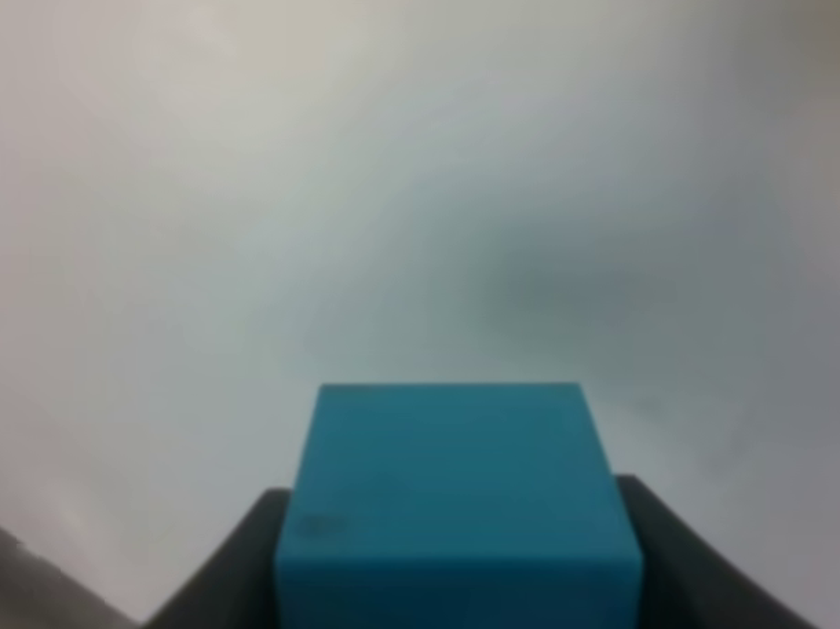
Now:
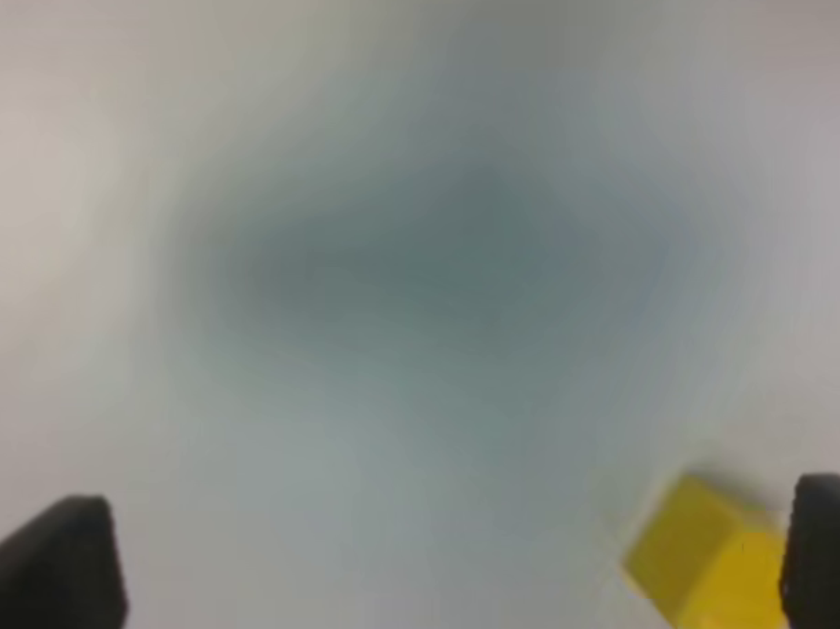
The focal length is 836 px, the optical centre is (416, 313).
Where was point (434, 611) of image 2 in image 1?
[488, 47]
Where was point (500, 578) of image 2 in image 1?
[592, 6]
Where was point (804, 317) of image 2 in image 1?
out of view
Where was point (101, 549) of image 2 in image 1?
on the gripper
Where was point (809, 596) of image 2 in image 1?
on the gripper
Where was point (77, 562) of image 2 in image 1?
on the gripper
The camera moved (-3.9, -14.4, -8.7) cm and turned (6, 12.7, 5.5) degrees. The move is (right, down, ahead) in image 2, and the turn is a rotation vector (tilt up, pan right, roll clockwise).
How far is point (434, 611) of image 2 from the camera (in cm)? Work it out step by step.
Match in image 1: (488, 47)
Lens distortion: small
Corrected for the turn = (488, 47) rotated by (-6, -12.7, -5.5) degrees = (281, 142)
Disparity in y = 142 − 611 = -469 px
Pixels from centre = 142 − 313 = -171 px
Depth = (focal length × move down − pixels from centre × move ahead) ÷ disparity = (836 × (-14.4) − (-171) × (-8.7)) ÷ (-469) = (-12038.4 − 1487.7) ÷ (-469) = -13526.1 ÷ (-469) = 28.8 cm
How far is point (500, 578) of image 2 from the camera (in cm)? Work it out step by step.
Match in image 1: (592, 6)
Lens distortion: small
Corrected for the turn = (592, 6) rotated by (-6, -12.7, -5.5) degrees = (377, 101)
Disparity in y = 101 − 578 = -477 px
Pixels from centre = 101 − 313 = -212 px
Depth = (focal length × move down − pixels from centre × move ahead) ÷ disparity = (836 × (-14.4) − (-212) × (-8.7)) ÷ (-477) = (-12038.4 − 1844.4) ÷ (-477) = -13882.8 ÷ (-477) = 29.1 cm
